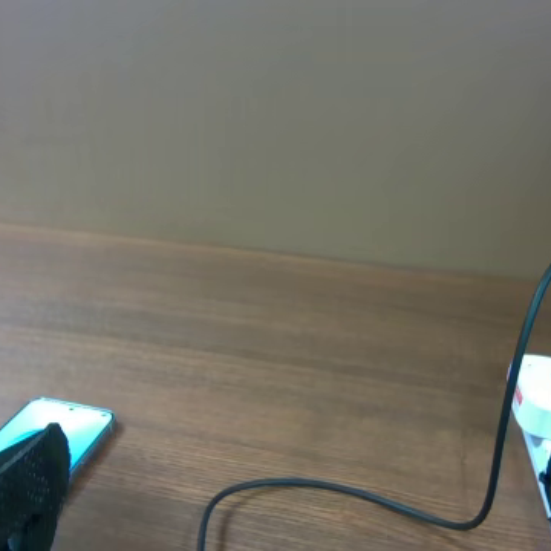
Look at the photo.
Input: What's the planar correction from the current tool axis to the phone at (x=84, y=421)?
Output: left by 6 in / down by 7 in
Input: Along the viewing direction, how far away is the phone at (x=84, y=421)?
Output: 14 in
